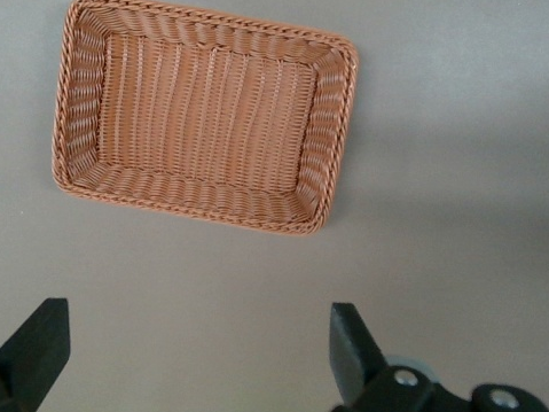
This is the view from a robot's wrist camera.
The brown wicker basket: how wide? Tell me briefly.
I'd put it at 0.24 meters.
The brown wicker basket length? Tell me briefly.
About 0.35 meters, I think.
